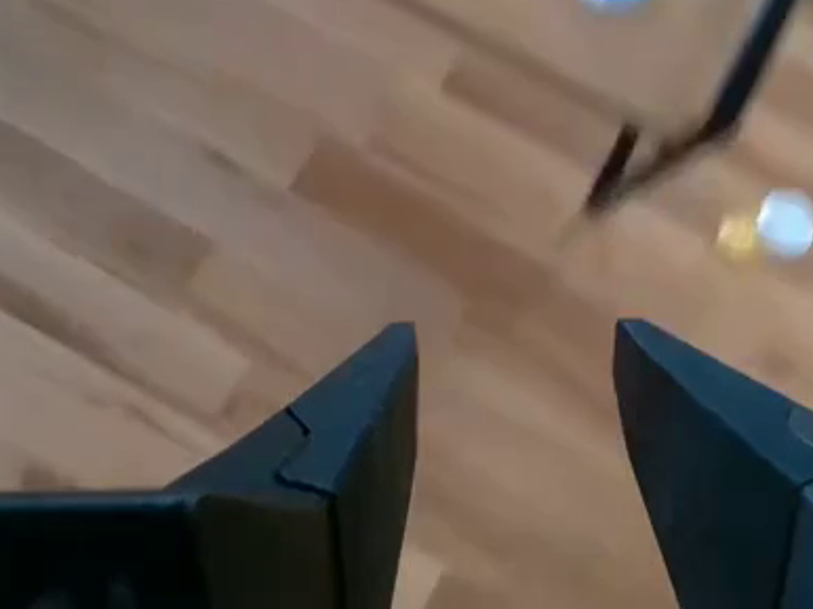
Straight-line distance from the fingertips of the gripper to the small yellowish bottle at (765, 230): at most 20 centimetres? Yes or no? No.
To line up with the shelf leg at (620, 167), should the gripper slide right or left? Right.
